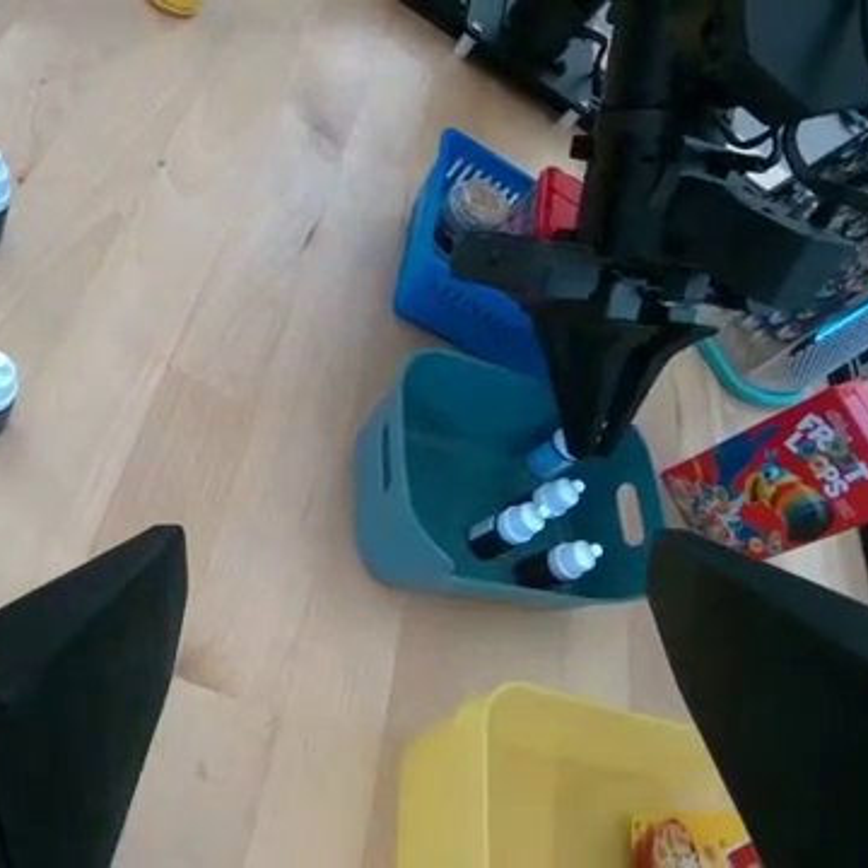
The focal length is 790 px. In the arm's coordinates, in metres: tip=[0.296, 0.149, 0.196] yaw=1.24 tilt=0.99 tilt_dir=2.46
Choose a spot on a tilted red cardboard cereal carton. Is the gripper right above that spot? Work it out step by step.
Tilted red cardboard cereal carton: at (804, 464)
Going straight down, the gripper lands at: (99, 765)
Error right in the picture ≈ 0.340 m
Error up in the picture ≈ 0.168 m
Picture right, in the arm's axes = (cos(yaw), sin(yaw)) = (cos(1.24), sin(1.24)) = (0.325, 0.946)
Picture up, in the arm's axes = (-sin(yaw), cos(yaw)) = (-0.946, 0.325)
Move = error right × picture right + error up × picture up = 0.340 × (0.325, 0.946) + 0.168 × (-0.946, 0.325) = (-0.048, 0.376) m
Target = tip + move = (0.296, 0.149) + (-0.048, 0.376) = (0.248, 0.525) m
Distance to move = √((-0.048)² + 0.376²) = 0.379 m
Lined up (within 0.02 m)? 0.379 ≥ 0.02, so no
